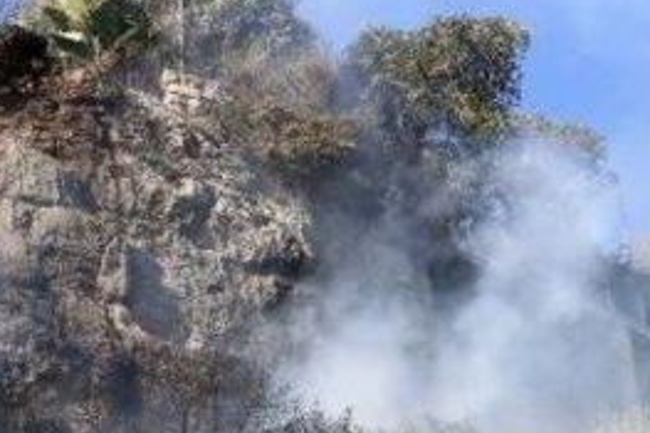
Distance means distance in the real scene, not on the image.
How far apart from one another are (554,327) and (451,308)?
59.8 inches

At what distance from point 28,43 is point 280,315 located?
4432mm

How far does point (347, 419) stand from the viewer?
2077 cm

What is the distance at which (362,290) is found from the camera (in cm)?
2436

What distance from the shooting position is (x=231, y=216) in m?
23.2

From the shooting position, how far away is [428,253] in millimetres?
25975

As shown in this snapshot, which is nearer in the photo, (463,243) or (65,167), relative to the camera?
(65,167)

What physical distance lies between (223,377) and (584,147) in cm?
959

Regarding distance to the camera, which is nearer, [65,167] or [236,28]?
[65,167]

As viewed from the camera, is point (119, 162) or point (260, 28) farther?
point (260, 28)

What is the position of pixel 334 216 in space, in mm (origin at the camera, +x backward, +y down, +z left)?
(-24978, 1, -122)

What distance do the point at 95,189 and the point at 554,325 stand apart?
23.2ft

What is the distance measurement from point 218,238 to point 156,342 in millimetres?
2234

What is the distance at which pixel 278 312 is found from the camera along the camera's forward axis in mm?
22820

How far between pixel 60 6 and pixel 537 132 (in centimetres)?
703

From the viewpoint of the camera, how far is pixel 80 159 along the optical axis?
22.5m

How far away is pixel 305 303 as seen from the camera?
23.3 metres

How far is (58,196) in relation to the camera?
2182 centimetres

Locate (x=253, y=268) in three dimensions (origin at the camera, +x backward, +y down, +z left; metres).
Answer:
(-22.97, 0.60, 0.83)

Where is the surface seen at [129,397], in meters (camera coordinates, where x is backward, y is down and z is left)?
(-20.36, 1.86, 2.01)

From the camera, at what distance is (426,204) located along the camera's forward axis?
86.5ft
